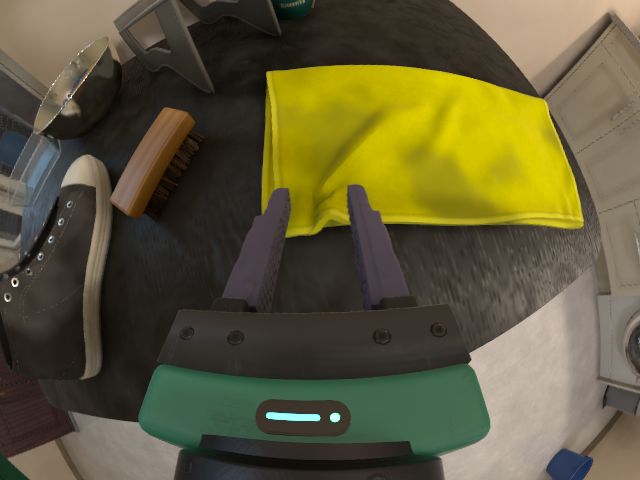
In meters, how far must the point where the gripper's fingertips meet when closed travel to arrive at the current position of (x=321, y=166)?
0.058

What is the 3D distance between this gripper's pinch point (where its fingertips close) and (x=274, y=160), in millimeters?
74

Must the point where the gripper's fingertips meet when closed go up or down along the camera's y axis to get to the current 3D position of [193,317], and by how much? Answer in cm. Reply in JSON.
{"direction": "down", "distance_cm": 5.1}

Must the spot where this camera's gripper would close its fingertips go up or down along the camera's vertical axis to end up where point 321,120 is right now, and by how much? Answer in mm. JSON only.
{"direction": "up", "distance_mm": 86}

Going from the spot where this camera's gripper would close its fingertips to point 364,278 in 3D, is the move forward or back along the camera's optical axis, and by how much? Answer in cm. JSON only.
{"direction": "back", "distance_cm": 7.4}

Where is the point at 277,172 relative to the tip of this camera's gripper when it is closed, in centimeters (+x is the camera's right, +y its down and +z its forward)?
(-3.6, -3.0, 4.4)

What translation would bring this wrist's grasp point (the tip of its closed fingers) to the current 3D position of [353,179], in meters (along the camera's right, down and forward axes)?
(0.030, -0.023, 0.042)

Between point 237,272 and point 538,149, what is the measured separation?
342mm

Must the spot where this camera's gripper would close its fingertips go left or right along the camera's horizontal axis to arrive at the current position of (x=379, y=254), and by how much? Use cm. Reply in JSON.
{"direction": "right", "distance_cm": 2.5}

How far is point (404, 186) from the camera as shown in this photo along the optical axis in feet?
0.672

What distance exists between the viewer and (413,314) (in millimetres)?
61

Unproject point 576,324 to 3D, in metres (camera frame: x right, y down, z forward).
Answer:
(1.416, 0.466, 0.781)

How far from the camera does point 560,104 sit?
0.724 metres

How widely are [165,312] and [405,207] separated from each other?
0.244 m

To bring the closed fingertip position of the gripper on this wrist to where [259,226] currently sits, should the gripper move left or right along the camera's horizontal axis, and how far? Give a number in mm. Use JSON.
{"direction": "left", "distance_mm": 29}

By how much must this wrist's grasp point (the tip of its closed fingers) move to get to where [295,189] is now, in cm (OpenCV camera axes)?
(-2.0, -1.4, 4.3)

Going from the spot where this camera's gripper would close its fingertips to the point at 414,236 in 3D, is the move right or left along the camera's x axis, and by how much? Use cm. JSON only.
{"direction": "right", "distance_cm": 8.2}

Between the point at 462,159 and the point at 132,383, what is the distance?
42.7 cm

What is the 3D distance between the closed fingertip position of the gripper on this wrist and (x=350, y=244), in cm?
5.8

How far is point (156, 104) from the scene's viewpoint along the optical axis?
25.1 cm
